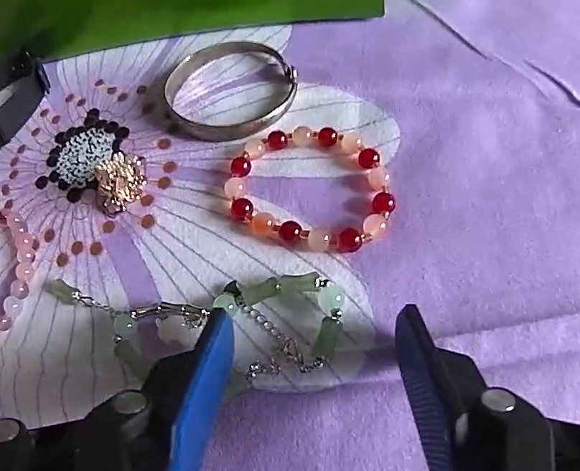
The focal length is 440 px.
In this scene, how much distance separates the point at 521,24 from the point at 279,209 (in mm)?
166

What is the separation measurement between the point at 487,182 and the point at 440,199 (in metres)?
0.02

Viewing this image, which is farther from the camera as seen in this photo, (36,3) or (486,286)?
(36,3)

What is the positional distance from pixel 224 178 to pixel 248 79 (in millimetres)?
57

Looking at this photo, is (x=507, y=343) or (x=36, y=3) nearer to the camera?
(x=507, y=343)

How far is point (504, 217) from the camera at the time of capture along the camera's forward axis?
0.466ft

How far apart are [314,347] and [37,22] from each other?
9.20 inches

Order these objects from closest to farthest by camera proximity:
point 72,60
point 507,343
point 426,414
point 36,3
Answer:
point 426,414 → point 507,343 → point 36,3 → point 72,60

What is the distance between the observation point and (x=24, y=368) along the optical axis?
0.464 feet

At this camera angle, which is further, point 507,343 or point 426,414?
point 507,343

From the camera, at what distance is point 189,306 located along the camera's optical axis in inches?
5.66

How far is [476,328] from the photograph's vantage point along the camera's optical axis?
126mm

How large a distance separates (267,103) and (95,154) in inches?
3.24

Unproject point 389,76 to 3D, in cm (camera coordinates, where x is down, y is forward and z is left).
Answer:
(-7.0, 18.3, -4.4)

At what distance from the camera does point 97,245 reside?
163 mm

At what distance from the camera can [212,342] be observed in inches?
4.13

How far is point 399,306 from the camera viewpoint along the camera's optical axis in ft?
0.44

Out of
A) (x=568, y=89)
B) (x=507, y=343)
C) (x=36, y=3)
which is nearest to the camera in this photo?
(x=507, y=343)

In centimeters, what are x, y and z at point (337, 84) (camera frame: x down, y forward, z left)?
(-6.6, 18.5, -2.1)

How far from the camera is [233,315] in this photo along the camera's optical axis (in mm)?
140

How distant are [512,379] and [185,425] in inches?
3.73

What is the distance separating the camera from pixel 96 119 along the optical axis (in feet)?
0.65

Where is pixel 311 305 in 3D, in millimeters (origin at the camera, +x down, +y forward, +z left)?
(22, 137, -6)
